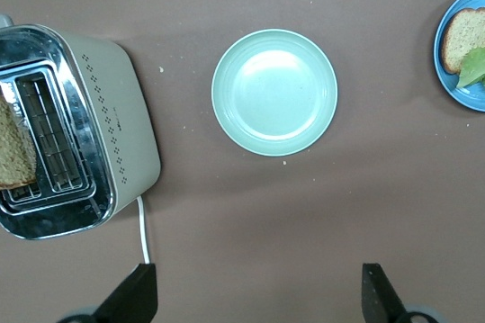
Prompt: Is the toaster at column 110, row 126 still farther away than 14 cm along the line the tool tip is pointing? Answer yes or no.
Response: yes

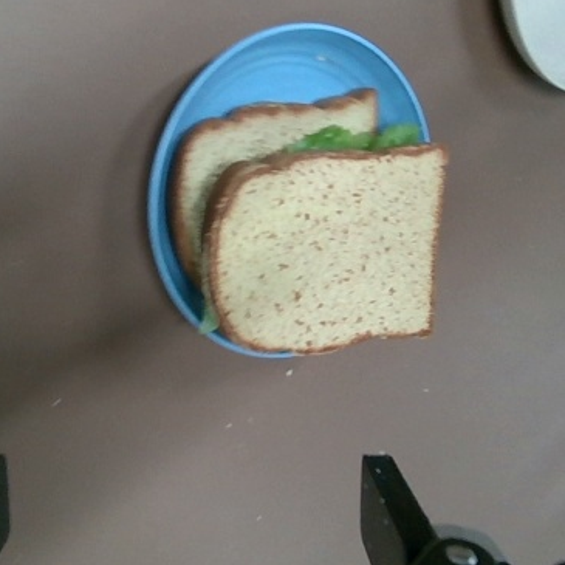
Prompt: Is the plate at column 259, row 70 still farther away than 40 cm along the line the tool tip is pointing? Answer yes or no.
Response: no

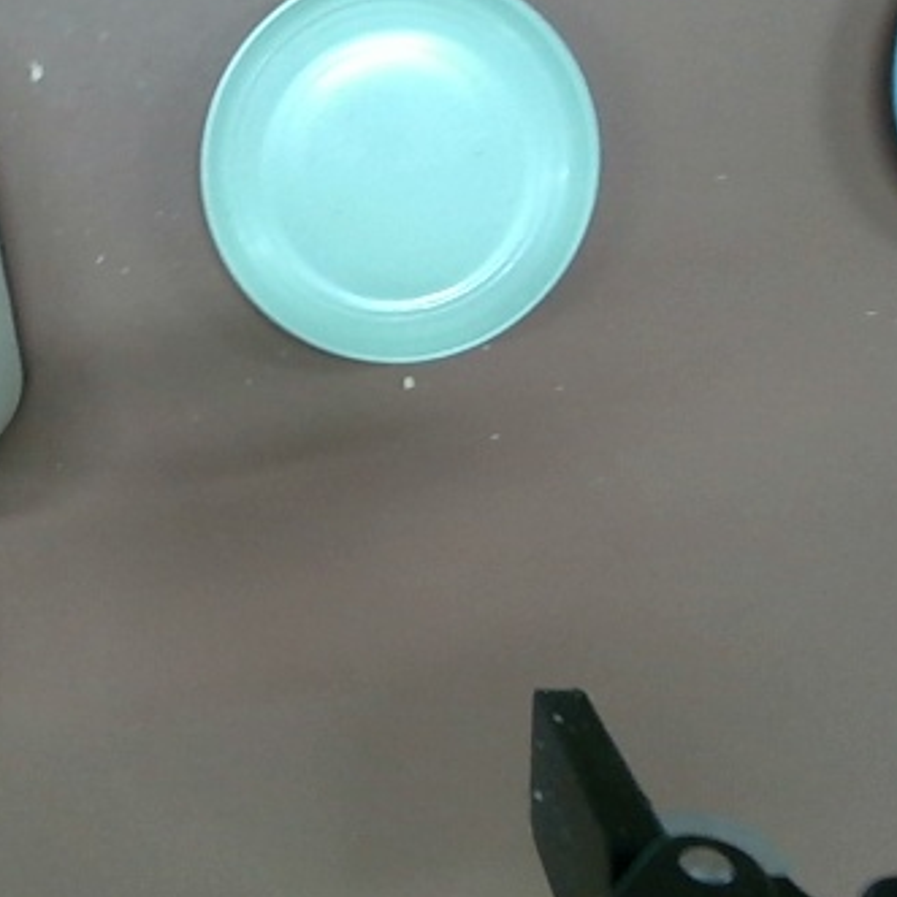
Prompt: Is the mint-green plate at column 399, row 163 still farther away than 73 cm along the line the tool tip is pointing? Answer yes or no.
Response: no

